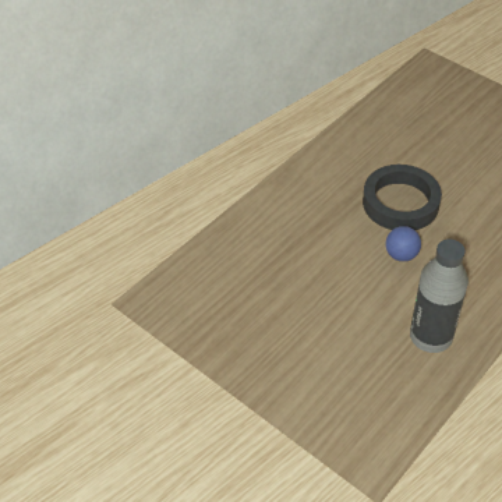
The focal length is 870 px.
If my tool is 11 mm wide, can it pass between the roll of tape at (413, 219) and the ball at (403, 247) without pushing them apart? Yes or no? yes
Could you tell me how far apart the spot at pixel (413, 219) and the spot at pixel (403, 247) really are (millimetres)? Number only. 65
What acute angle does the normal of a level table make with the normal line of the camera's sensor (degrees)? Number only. 41
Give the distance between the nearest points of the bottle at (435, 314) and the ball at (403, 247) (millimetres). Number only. 79
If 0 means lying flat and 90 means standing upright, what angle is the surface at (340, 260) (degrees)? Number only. 0
